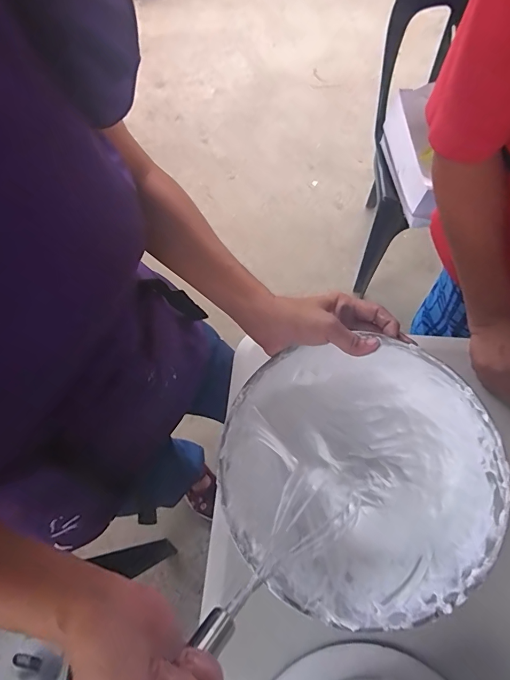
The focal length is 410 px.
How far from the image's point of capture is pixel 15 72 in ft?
0.62

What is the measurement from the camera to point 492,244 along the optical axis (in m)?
0.46

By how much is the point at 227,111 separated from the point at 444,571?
177.8 cm

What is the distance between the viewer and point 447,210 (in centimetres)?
47.0

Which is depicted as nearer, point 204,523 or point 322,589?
point 322,589

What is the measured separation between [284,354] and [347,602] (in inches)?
8.85

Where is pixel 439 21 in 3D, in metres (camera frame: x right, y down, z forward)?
(0.891, -1.536, 1.770)

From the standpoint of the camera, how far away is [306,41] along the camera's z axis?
183.5 centimetres

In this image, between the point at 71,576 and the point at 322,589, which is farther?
the point at 322,589

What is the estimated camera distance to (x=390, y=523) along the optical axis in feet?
1.36

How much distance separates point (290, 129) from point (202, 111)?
0.41 meters

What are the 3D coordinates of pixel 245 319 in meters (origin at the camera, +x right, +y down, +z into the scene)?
(-0.008, -0.021, 0.377)

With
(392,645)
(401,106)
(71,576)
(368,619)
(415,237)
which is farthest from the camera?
(415,237)

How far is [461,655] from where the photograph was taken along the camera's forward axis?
0.40 meters

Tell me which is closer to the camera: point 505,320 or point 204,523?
point 505,320

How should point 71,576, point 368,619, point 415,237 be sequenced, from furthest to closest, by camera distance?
point 415,237 → point 368,619 → point 71,576

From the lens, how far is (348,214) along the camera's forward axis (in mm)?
1457

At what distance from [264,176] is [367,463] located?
139.6cm

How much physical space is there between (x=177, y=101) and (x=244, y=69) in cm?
35.1

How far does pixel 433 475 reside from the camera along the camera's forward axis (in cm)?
40.0

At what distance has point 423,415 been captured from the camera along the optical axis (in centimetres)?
40.4

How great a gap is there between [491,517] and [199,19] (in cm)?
239.0

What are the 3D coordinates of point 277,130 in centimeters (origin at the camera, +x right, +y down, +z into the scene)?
(9.5, -88.2, 160.6)
